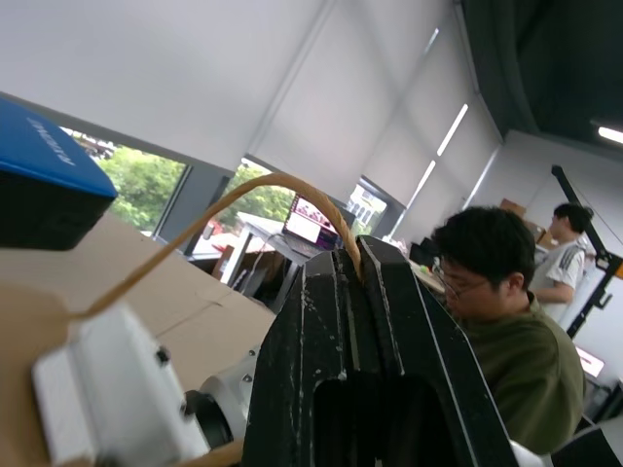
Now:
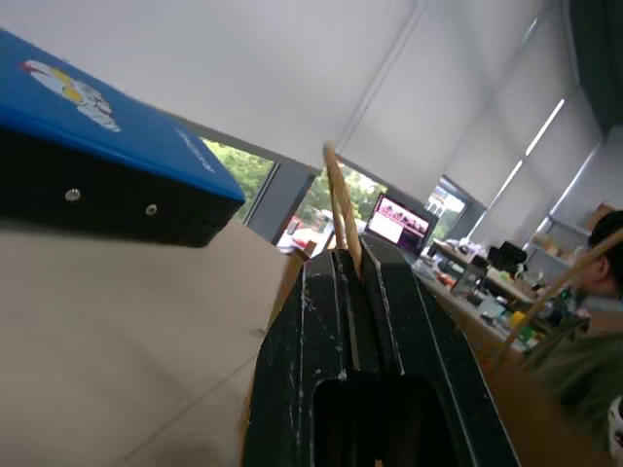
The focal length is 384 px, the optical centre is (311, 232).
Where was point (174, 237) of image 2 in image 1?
[28, 240]
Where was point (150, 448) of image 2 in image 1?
out of view
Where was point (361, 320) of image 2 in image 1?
on the gripper
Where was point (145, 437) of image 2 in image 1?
out of view
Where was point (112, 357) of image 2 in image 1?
out of view
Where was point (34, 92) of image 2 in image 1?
out of view
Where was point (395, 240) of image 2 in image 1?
[313, 240]
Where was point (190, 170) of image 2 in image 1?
[36, 162]
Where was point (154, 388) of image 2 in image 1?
out of view
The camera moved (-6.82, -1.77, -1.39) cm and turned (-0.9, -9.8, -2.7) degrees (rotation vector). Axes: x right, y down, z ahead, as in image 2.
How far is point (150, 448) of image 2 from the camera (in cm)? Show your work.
In image 1: out of view, so can't triangulate
Depth ≈ 24.2 cm
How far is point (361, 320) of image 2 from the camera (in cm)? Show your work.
In image 1: it moves with the camera, so can't triangulate
Depth ≈ 6.6 cm
